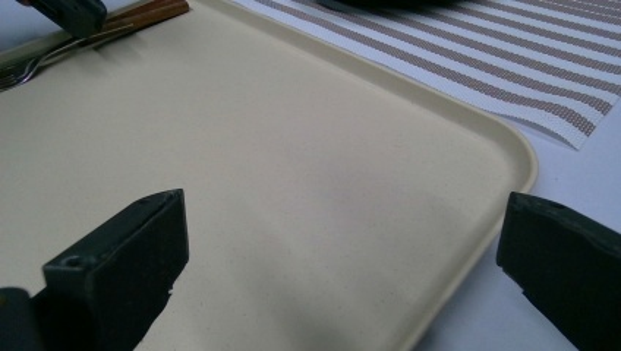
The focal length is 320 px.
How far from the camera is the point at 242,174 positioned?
0.179 m

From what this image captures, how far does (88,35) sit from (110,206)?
167 mm

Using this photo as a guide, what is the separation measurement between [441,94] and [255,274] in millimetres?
145

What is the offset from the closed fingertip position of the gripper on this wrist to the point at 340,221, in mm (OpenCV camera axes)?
(6, 16, 43)

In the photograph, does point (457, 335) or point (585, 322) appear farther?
point (457, 335)

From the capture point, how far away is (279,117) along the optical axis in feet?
0.673

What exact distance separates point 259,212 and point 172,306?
0.188 feet

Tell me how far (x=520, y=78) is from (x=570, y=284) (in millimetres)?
189

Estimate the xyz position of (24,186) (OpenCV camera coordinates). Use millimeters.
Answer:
(-172, 7, 191)

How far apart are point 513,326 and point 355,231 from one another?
0.072 meters

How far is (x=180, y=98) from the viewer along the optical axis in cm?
22.9

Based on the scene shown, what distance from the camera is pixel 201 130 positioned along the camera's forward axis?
0.672 ft

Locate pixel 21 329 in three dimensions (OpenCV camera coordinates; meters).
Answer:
(-0.041, 0.022, 0.045)

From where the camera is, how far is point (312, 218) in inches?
6.22

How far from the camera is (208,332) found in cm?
13.0

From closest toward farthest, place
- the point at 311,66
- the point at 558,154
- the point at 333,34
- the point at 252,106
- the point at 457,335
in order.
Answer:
the point at 457,335
the point at 558,154
the point at 252,106
the point at 311,66
the point at 333,34

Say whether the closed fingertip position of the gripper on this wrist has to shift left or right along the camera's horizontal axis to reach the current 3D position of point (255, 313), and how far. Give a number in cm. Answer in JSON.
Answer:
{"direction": "left", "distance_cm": 3.2}

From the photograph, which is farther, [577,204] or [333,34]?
[333,34]

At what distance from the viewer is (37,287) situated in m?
0.146

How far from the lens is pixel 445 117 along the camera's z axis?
188 millimetres

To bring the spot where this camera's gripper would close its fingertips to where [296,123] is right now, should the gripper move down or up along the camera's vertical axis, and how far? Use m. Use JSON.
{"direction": "up", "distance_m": 0.039}

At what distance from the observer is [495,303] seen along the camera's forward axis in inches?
5.01

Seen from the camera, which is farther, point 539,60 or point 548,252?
point 539,60

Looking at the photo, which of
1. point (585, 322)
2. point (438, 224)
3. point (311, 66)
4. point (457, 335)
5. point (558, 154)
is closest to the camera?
point (585, 322)

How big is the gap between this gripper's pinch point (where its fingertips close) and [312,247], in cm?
4.6

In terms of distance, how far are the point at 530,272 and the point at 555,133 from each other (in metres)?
0.139

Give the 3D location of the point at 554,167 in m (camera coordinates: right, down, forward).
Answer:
(0.128, -0.004, 0.165)
